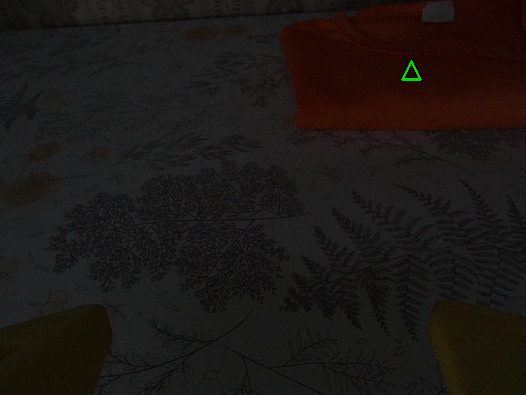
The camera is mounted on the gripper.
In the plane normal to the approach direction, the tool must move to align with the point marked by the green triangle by 109 mm right and 57 mm up.
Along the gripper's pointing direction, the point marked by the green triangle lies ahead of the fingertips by 186 mm.
